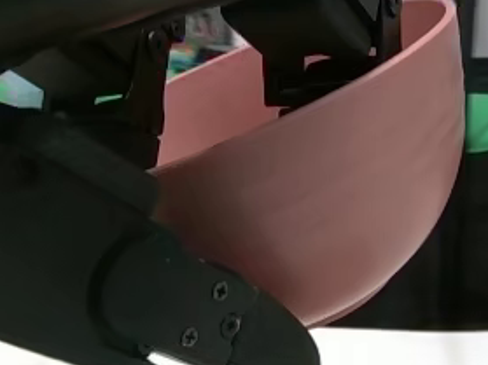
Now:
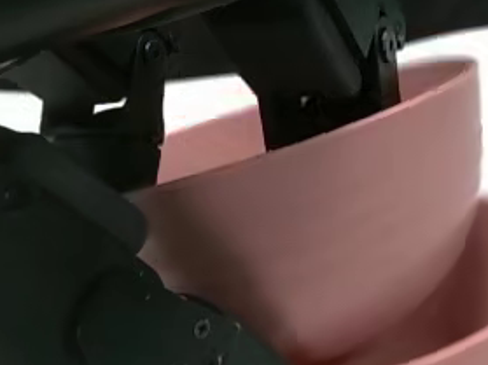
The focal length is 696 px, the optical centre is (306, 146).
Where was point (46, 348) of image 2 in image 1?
on the gripper
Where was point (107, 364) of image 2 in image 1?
on the gripper
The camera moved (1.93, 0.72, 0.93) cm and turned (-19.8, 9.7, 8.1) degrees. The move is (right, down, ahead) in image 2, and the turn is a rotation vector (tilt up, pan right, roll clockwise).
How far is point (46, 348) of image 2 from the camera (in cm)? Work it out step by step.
Match in image 1: it moves with the camera, so can't triangulate
Depth ~ 9.3 cm
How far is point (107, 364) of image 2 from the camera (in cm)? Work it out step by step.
Match in image 1: it moves with the camera, so can't triangulate
Depth ~ 9.7 cm
